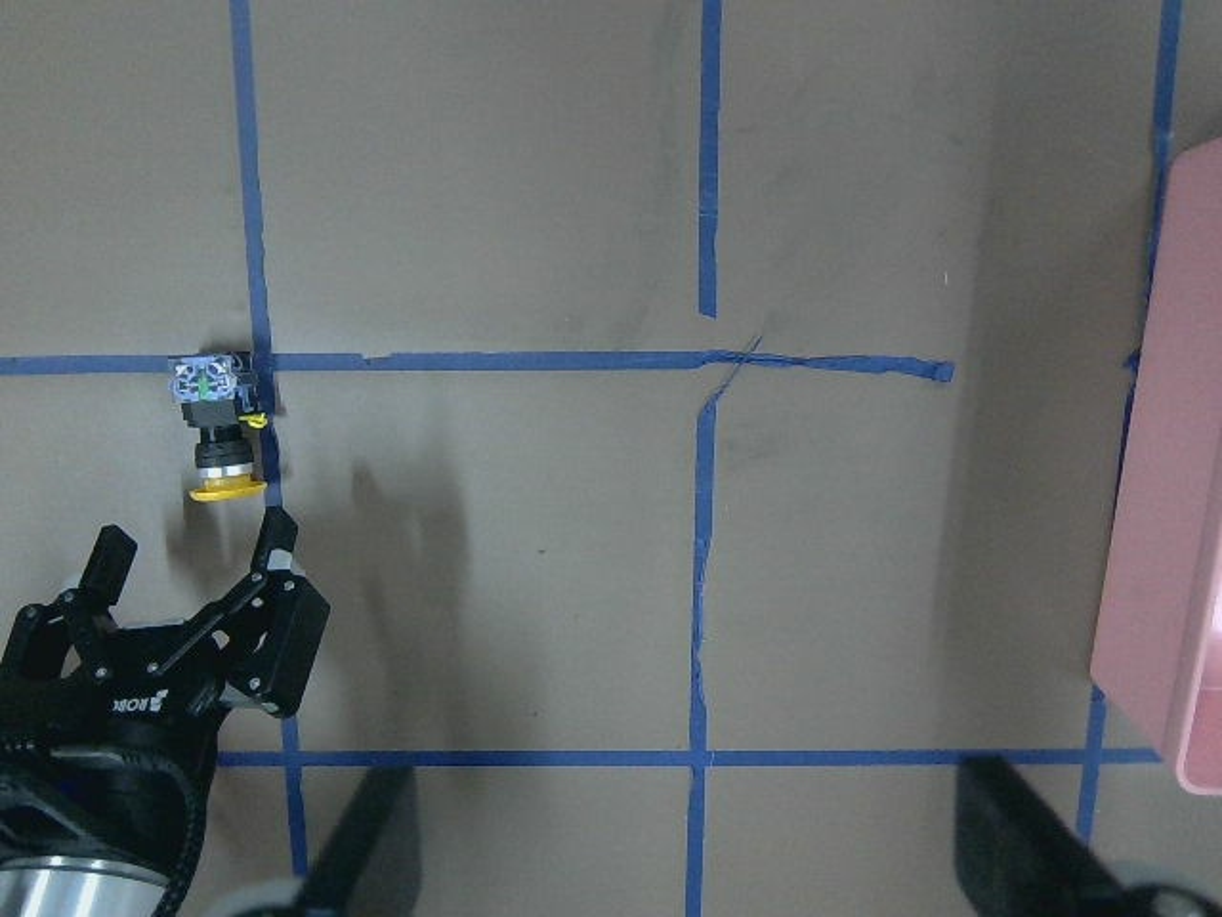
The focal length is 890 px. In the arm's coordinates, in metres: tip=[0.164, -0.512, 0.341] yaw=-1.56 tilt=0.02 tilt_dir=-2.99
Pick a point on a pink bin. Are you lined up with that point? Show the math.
Pink bin: at (1156, 663)
Going straight down, the gripper lands at: (639, 490)
Error right in the image ≈ 0.255 m
Error up in the image ≈ -0.085 m
Image right, in the arm's axes = (cos(yaw), sin(yaw)) = (cos(-1.56), sin(-1.56)) = (0.011, -1.000)
Image up, in the arm's axes = (-sin(yaw), cos(yaw)) = (1.000, 0.011)
Move = error right · image right + error up · image up = 0.255 · (0.011, -1.000) + (-0.085) · (1.000, 0.011) = (-0.082, -0.256) m
Target = tip + move = (0.164, -0.512) + (-0.082, -0.256) = (0.082, -0.768) m
Length of the move = √((-0.082)² + (-0.256)²) = 0.269 m
Lined up (within 0.02 m)? 0.269 ≥ 0.02, so no
